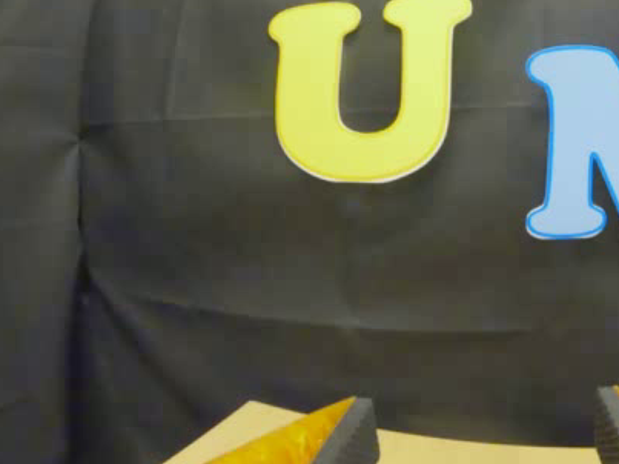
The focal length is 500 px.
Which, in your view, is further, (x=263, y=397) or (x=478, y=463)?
(x=263, y=397)

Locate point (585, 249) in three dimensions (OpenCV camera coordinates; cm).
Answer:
(37.7, 3.5, 60.1)

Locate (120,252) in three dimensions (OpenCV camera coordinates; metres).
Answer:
(-0.409, 0.057, 0.997)

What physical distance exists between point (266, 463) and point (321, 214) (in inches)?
27.22

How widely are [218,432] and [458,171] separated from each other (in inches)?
26.44

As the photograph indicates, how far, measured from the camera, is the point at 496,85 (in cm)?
62.7

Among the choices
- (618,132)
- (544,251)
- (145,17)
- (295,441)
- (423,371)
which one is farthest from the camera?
(145,17)

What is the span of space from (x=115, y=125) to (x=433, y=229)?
2.264 ft

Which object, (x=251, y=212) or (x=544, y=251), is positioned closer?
(x=544, y=251)

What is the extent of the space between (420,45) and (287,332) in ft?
1.927

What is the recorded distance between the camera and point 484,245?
680mm

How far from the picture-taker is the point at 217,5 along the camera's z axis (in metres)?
0.832

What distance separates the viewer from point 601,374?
604 mm

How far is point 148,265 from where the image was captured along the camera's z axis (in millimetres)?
970

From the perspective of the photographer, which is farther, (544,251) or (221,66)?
(221,66)

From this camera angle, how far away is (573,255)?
0.612 metres

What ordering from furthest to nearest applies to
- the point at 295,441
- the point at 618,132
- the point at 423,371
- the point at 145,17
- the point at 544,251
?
the point at 145,17 → the point at 423,371 → the point at 544,251 → the point at 618,132 → the point at 295,441

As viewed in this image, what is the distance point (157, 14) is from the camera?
0.893 metres

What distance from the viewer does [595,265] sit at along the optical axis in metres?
0.596

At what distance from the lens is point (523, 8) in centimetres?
58.5

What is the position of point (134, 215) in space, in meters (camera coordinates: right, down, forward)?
(-0.364, -0.027, 0.965)

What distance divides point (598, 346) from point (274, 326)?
544 millimetres

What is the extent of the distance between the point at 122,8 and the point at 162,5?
12.5 centimetres
